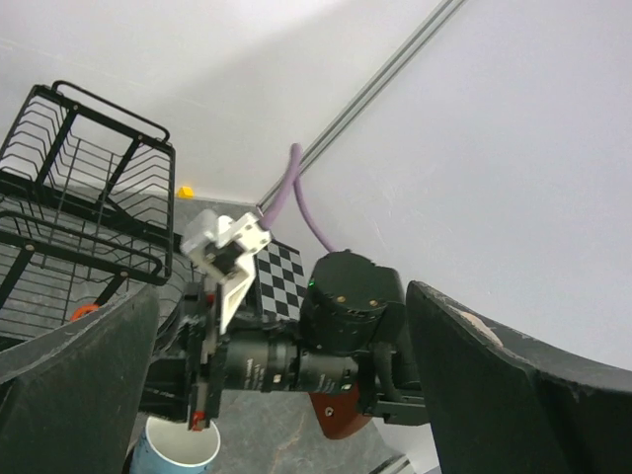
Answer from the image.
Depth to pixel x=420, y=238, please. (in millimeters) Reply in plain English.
About 956 mm from the camera.

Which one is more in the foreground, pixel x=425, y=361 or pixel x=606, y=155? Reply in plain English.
Pixel x=425, y=361 sits closer.

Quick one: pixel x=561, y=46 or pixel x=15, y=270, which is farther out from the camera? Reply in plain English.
Pixel x=561, y=46.

